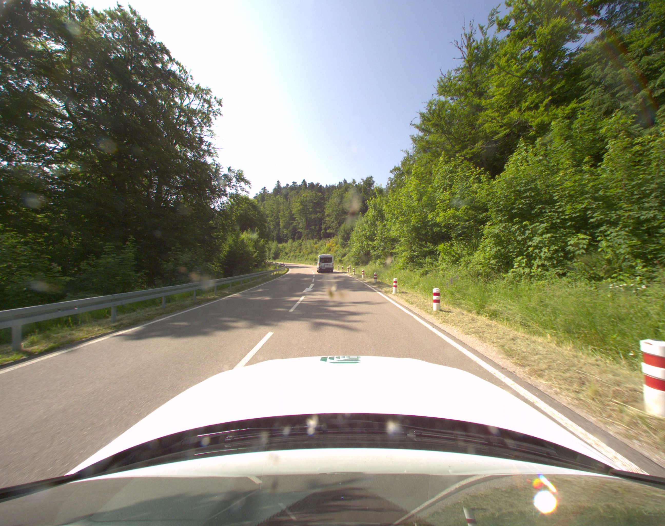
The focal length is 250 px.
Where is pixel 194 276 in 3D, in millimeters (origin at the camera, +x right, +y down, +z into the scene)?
(-8759, 917, 15241)

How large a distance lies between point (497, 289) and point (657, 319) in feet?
12.3

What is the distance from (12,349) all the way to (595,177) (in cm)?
1521

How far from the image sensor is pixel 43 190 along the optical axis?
1500 centimetres

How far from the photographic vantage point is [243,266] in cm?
3386

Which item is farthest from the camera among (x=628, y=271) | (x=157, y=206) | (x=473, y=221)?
(x=157, y=206)

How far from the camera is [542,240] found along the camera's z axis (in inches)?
316

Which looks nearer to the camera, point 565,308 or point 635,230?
point 565,308

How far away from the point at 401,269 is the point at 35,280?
1895cm

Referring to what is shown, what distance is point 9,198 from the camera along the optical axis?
525 inches

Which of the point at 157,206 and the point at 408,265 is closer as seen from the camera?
the point at 408,265

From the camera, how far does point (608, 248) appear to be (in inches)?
268

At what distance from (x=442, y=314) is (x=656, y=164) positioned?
6391 millimetres

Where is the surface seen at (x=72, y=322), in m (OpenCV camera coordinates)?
(-7.55, 1.71, 7.12)

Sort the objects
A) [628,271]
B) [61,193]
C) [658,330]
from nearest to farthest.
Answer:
[658,330], [628,271], [61,193]

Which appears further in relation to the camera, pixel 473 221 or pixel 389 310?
pixel 473 221

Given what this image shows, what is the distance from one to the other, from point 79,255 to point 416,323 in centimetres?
2171

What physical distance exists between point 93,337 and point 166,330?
1.48 metres

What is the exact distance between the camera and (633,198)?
25.1 ft

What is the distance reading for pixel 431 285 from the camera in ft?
41.4

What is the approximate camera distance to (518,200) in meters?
9.56

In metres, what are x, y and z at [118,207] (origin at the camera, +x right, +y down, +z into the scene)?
(-16.69, -4.08, 18.98)

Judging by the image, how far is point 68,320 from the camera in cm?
695
